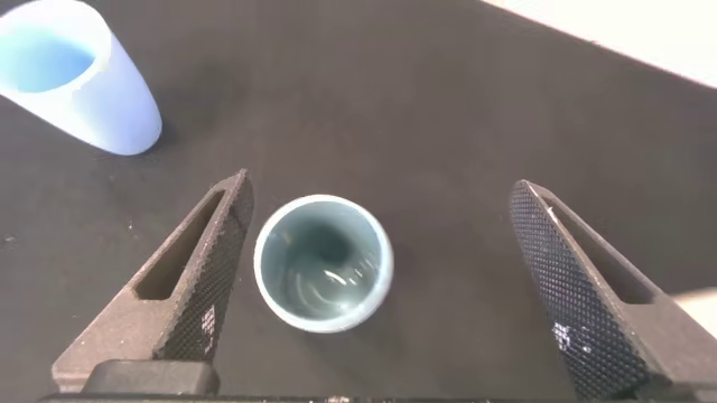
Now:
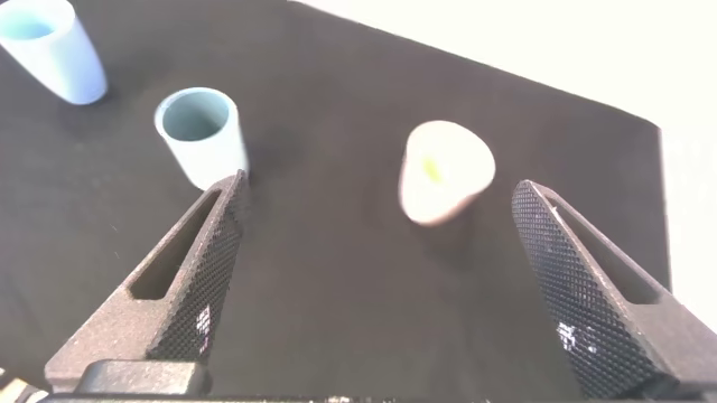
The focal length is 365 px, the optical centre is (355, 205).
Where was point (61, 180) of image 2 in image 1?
[105, 282]
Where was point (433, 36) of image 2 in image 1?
[635, 42]
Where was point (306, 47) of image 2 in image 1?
[445, 59]
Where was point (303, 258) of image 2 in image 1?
out of view
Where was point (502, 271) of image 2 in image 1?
out of view
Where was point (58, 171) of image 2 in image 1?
[101, 267]
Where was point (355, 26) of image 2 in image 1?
[515, 22]
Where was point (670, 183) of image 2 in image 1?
out of view
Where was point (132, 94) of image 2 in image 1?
[198, 136]
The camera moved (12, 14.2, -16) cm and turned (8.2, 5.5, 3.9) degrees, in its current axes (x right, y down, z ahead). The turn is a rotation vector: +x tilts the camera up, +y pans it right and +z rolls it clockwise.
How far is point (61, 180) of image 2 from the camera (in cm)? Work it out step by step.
In image 1: (105, 282)
Lens distortion: small
Without the rotation = (105, 282) rotated by (-8.2, -5.5, -3.9) degrees = (44, 368)
Disparity in y = 368 - 180 = 188 px
Pixels from centre = 368 - 205 = 163 px
Depth = (focal length * move down - pixels from centre * move ahead) / disparity = (365 * 14.2 - 163 * (-16)) / 188 = (5183 - (-2608)) / 188 = 7791 / 188 = 41.4 cm
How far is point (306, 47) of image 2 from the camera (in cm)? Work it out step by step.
In image 1: (445, 59)
Lens distortion: small
Without the rotation = (445, 59) rotated by (-8.2, -5.5, -3.9) degrees = (398, 114)
Disparity in x = 398 - 306 = 92 px
Pixels from centre = 398 - 355 = 43 px
Depth = (focal length * move right - pixels from centre * move ahead) / disparity = (365 * 12 - 43 * (-16)) / 92 = (4380 - (-688)) / 92 = 5068 / 92 = 55.1 cm
